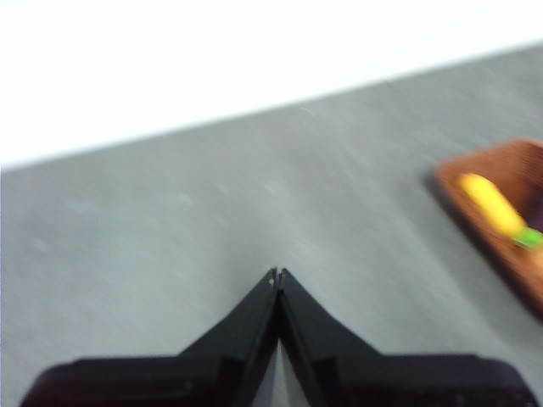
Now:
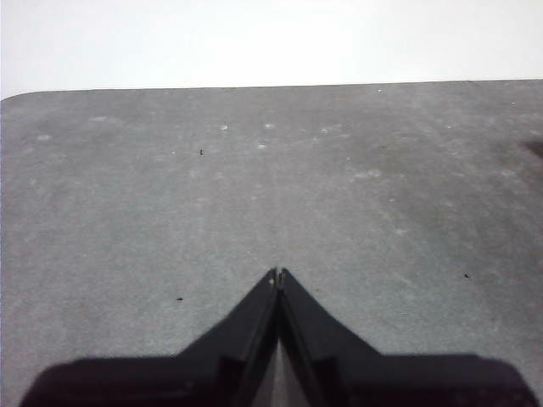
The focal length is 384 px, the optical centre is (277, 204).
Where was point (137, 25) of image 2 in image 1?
[75, 103]
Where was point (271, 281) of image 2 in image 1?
on the gripper
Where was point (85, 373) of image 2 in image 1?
on the gripper
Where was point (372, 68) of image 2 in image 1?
[296, 93]
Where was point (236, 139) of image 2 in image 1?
[195, 216]
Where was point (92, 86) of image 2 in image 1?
[47, 156]
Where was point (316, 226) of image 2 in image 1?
hidden
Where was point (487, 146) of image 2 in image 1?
[387, 190]
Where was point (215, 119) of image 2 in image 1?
[172, 190]
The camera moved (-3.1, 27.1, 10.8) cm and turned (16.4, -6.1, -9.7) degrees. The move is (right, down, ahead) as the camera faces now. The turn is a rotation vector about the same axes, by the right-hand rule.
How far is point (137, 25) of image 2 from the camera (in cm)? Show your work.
Match in image 1: (75, 103)
Lens distortion: small
With the camera's turn undone = (75, 103) rotated by (-16.4, 6.1, 9.7) degrees = (141, 190)
Disparity in y = 190 - 25 = 165 px
Pixels from centre = 190 - 204 = -14 px
Depth = (focal length · move down - pixels from centre · move ahead) / disparity = (384 · 27.1 - (-14) · 10.8) / 165 = (10406.4 - (-151.2)) / 165 = 10557.6 / 165 = 64.0 cm
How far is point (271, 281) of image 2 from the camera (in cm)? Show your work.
Match in image 1: it moves with the camera, so can't triangulate
Estimated depth ≈ 11.9 cm
